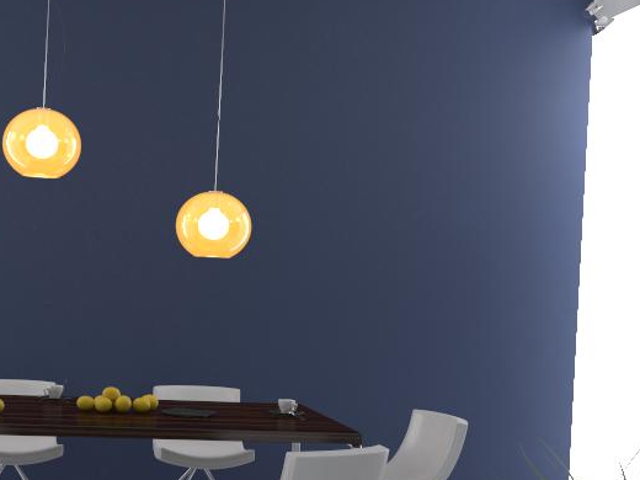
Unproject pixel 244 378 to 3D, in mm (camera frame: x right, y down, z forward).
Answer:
(-467, 857, 6710)

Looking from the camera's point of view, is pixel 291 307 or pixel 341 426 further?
pixel 291 307

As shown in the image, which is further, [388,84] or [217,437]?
[388,84]

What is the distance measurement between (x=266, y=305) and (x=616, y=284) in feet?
7.84

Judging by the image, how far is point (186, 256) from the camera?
21.8ft

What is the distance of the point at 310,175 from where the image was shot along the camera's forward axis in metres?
6.86

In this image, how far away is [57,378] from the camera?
6.42 m

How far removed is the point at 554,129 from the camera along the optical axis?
729 cm

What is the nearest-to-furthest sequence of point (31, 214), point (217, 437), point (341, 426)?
point (217, 437)
point (341, 426)
point (31, 214)

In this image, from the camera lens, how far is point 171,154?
6641 mm

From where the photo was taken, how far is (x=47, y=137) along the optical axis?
480cm

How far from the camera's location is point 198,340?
6.65 meters

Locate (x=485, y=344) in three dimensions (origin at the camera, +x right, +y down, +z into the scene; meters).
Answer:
(1.06, 0.67, 7.12)

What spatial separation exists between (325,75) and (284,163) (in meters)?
0.61

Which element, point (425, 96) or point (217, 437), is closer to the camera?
point (217, 437)

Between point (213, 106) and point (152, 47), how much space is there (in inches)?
20.2

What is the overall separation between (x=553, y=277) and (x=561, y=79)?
4.21 feet

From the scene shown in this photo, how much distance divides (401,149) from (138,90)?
1.70m

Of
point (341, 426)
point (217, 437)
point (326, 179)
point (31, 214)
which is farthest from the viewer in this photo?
point (326, 179)

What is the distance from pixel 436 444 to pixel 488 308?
1.82 meters

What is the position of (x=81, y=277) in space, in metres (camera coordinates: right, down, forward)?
(-1.43, 0.22, 6.48)

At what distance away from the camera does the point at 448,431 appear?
17.7 ft

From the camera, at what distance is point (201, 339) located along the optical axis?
6.65 m
